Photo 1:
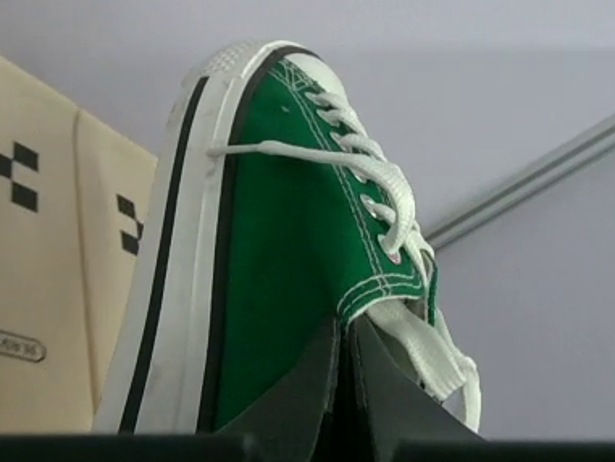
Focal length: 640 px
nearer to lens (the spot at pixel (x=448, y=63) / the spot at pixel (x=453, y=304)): the spot at pixel (x=448, y=63)
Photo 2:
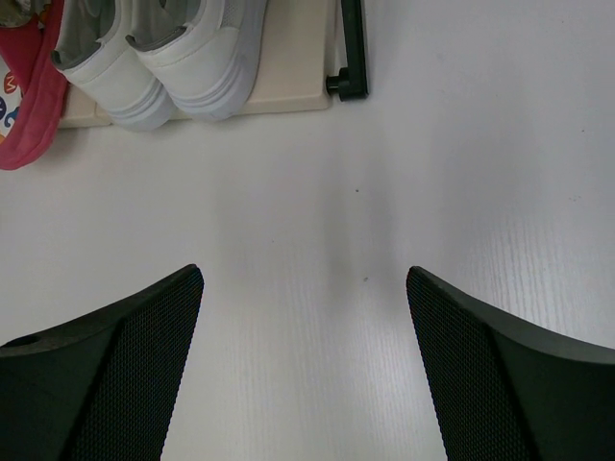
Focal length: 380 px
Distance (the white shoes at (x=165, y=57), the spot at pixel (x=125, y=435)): 21.6 cm
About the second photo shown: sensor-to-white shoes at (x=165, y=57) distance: 23.2 cm
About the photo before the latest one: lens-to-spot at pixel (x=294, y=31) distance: 50.0 cm
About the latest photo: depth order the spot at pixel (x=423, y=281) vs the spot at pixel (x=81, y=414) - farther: the spot at pixel (x=423, y=281)
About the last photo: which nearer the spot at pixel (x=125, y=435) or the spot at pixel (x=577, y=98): the spot at pixel (x=125, y=435)
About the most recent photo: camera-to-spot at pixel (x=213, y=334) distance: 33.0 cm
